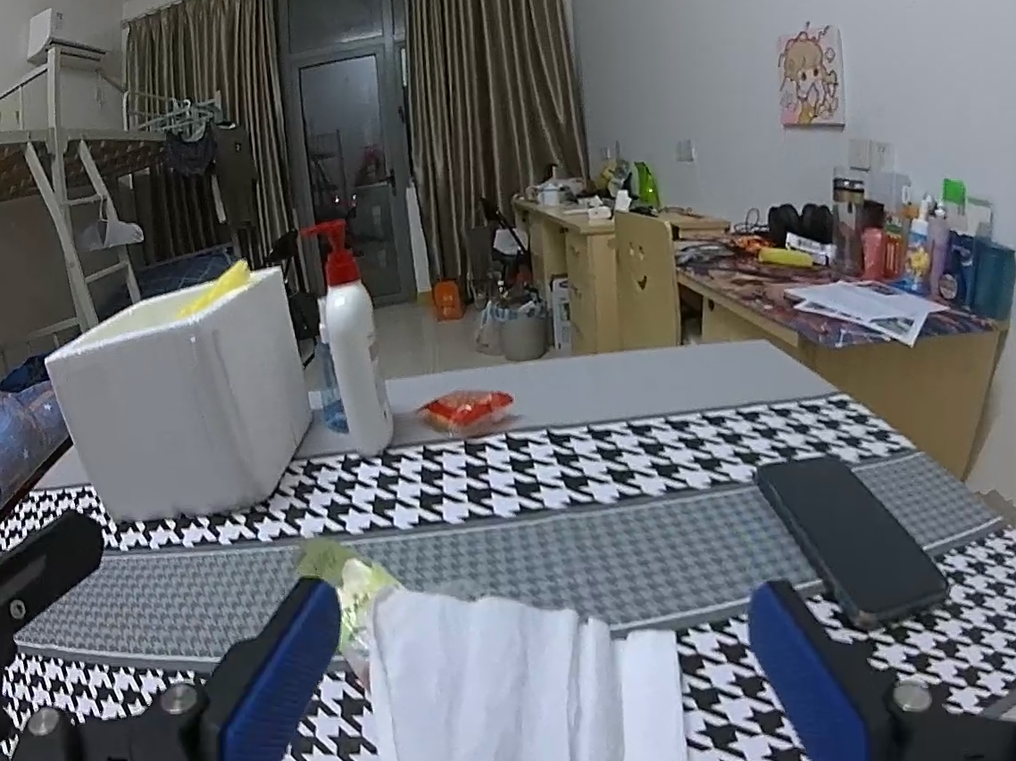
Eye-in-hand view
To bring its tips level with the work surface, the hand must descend 0.134 m.
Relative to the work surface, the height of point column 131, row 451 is 0.071 m.
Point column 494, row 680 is 0.039 m above the work surface.
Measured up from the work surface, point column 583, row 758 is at 0.026 m.
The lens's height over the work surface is 0.227 m.
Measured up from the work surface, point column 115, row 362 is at 0.146 m.
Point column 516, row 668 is 0.038 m above the work surface.
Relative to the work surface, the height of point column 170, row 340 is 0.153 m.
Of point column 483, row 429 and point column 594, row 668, point column 483, row 429 is lower.
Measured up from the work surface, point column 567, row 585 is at 0.000 m.
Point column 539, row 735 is 0.030 m above the work surface.
